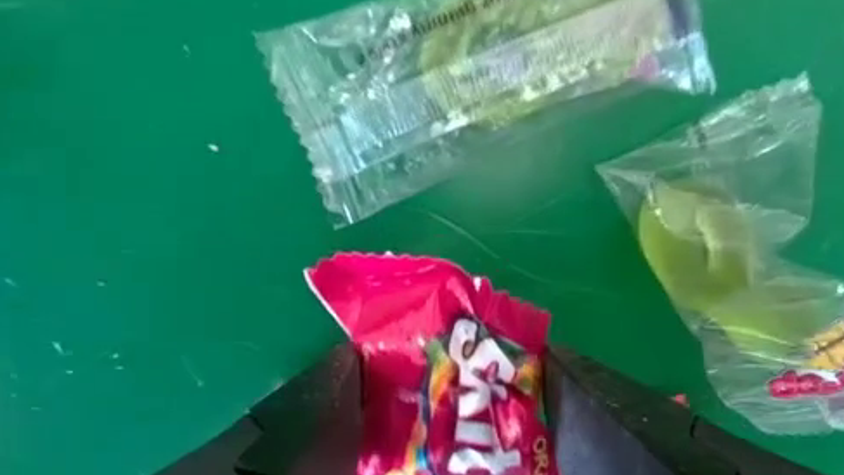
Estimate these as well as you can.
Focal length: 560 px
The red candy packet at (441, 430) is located 0.5 inches from the end effector's fingertips.
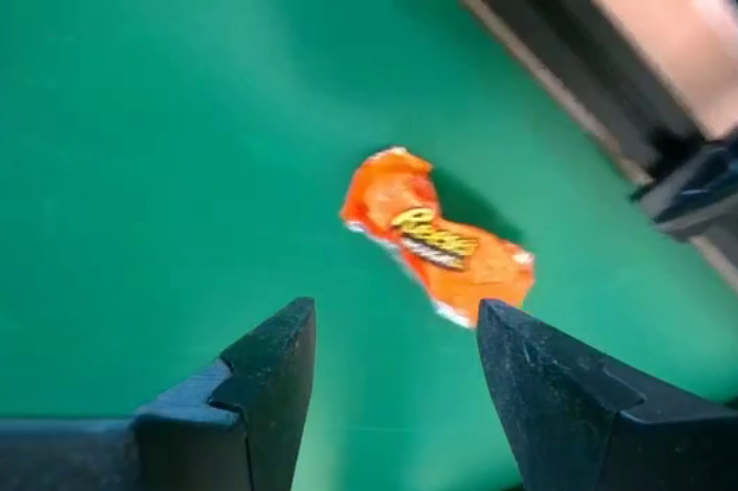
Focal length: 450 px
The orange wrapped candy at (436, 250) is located 2.0 inches from the end effector's fingertips.
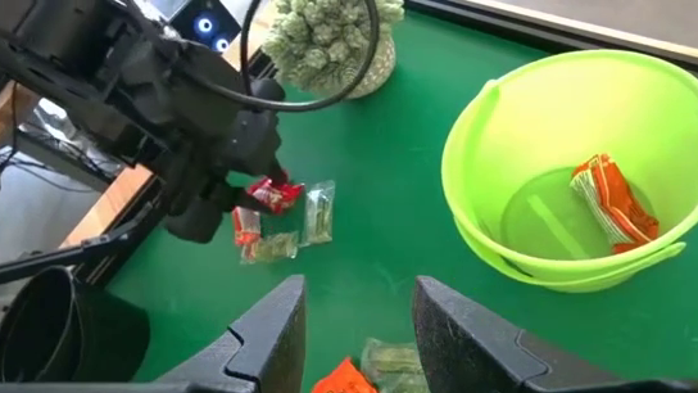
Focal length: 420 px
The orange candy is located 11.1 inches from the end effector's fingertips.
